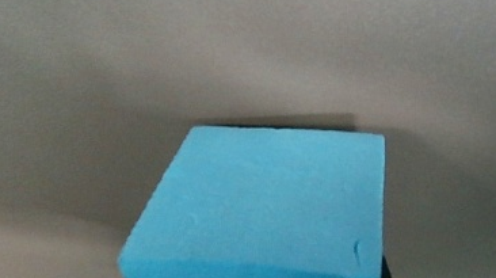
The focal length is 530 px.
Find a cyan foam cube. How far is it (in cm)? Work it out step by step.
Location: (251, 254)
Endpoints: (120, 268), (379, 276)
Size in the image = sqrt((379 - 120)^2 + (276 - 268)^2) = 259 px
True size: about 6.0 cm
Distance from the camera = focal length * true size / size in the image = 530 * 6.0 / 259 = 12.3 cm
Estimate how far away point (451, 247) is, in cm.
19.9
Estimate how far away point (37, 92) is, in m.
0.166
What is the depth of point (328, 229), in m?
0.128
